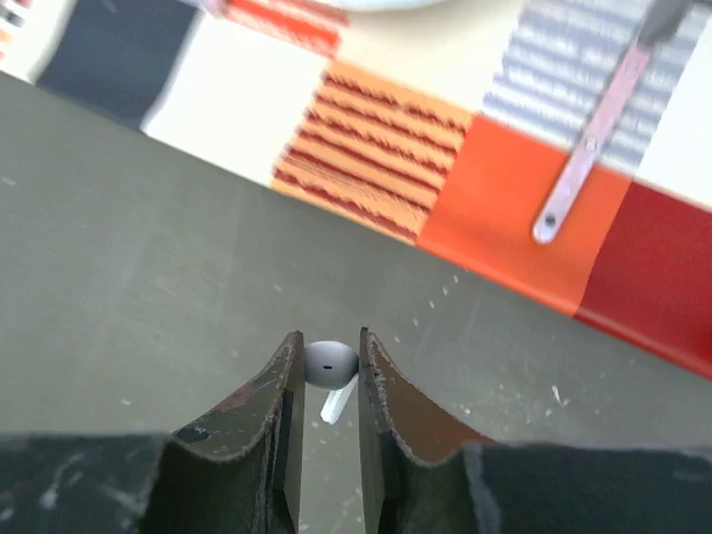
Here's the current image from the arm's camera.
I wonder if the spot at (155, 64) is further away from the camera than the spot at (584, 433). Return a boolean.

true

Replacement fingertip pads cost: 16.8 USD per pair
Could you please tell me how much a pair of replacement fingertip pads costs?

A pair of replacement fingertip pads costs 16.8 USD.

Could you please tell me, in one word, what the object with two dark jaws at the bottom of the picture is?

Gripper

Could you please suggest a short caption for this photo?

Gripper above a grey surface

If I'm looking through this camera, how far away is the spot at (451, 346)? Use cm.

about 26.9 cm

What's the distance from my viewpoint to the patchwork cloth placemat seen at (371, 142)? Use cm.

about 27.9 cm

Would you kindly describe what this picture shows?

A robot-style gripper holds a small whitish item over a scuffed grey surface, beside a colourful patchwork cloth with a pink-handled utensil lying on it.

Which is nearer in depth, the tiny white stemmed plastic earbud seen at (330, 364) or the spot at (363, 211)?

the tiny white stemmed plastic earbud seen at (330, 364)

